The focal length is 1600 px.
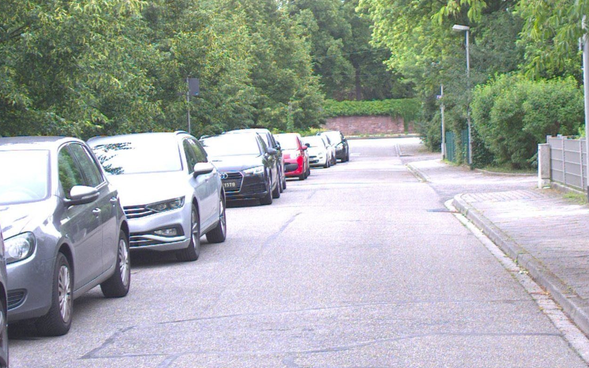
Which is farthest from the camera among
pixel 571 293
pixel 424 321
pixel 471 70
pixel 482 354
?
pixel 471 70

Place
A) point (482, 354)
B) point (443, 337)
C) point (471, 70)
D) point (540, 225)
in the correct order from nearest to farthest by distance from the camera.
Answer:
point (482, 354) → point (443, 337) → point (540, 225) → point (471, 70)

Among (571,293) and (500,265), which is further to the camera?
(500,265)

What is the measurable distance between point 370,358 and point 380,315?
196 centimetres

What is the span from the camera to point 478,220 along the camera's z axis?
81.2 ft

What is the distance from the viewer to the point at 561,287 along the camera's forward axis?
1388cm

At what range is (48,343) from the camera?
37.4 ft

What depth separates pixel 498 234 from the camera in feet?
69.7

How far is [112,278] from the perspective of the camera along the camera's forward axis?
13.2 m

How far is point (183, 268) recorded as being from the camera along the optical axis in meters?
16.9

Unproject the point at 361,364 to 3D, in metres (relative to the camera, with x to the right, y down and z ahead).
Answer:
(0.42, 1.12, 10.10)

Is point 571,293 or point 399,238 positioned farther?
point 399,238

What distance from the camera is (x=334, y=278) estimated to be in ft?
50.1

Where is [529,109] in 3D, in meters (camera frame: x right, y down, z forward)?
(6.29, -1.97, 43.03)

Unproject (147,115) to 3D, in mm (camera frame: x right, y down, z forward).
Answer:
(-3073, -1430, 33543)

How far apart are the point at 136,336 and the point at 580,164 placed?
18.8 meters

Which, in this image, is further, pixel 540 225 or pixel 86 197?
pixel 540 225

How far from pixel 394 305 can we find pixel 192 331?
2163 millimetres

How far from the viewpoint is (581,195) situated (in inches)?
1077

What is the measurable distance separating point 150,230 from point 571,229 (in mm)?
5764

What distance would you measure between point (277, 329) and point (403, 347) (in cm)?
125

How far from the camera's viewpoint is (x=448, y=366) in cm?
1007

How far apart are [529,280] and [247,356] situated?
17.3ft
